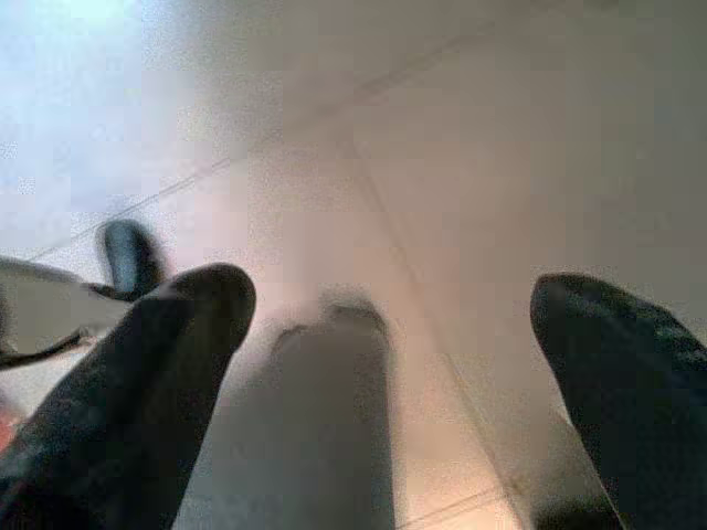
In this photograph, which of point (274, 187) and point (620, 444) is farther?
point (274, 187)

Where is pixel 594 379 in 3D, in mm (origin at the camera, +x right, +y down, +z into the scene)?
(41, 20, 77)

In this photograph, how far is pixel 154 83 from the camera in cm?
57.9

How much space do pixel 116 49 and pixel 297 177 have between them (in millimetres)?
284

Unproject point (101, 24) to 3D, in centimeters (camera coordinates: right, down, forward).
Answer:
(-32.3, -30.2, 57.4)

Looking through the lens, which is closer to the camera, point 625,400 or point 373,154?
point 625,400

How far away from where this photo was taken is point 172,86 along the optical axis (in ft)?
1.897

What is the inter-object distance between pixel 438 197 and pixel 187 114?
13.44 inches

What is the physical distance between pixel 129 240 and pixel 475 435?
21.18 inches

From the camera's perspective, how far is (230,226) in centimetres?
59.3

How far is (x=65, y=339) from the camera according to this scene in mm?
388

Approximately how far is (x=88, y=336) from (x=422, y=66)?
0.482m

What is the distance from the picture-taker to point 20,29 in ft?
1.909

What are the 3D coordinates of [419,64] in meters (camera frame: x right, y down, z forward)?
(0.081, -0.245, 0.562)

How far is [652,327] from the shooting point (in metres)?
0.069

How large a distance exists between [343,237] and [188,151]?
0.231 metres

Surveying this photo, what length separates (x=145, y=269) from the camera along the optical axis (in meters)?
0.591

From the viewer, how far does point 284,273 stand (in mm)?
595

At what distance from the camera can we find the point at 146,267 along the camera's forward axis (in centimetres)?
59.1

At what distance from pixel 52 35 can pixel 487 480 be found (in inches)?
32.85
